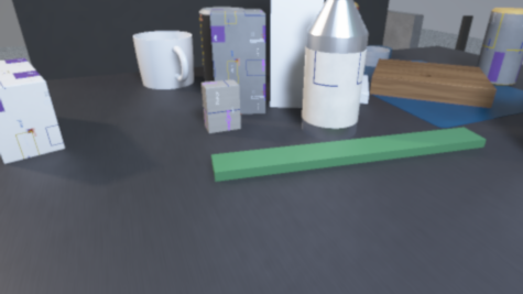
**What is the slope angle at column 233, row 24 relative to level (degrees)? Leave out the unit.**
90

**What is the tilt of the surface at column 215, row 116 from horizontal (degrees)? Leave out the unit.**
90

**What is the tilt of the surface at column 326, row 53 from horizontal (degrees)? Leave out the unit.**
89

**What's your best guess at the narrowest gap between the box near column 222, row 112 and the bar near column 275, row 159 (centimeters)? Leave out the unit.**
7

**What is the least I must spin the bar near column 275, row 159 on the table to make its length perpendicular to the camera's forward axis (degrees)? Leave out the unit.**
12

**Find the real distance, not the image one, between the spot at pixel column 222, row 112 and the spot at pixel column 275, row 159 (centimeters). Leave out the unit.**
10

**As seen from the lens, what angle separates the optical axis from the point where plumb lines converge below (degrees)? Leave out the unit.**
63

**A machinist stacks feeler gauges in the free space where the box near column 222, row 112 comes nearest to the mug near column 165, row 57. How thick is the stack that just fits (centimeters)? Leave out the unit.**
12

